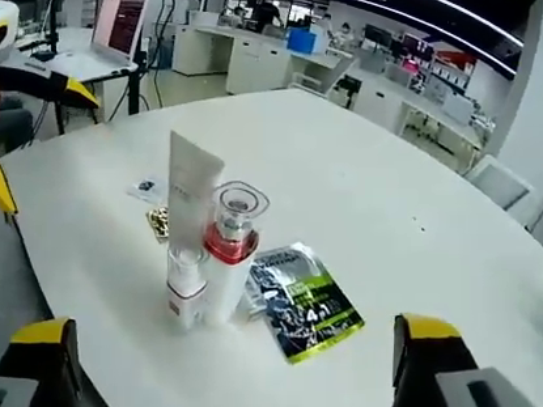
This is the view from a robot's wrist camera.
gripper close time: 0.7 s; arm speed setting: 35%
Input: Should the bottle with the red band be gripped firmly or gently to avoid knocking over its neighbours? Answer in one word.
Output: Gently
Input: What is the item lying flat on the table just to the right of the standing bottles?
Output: A black, green and silver packet
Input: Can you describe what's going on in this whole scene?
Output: A few cosmetic-looking containers stand close together on a white table, with some small flat packets lying around them. Black and yellow gripper parts show at the edges of the view. Behind the table is a bright, open office or lab with desks, screens and a few people.
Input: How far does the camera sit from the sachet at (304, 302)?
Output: Around 32.9 cm
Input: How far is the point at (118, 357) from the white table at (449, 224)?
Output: Around 71.5 cm
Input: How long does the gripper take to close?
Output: The gripper takes 0.7 s to close.
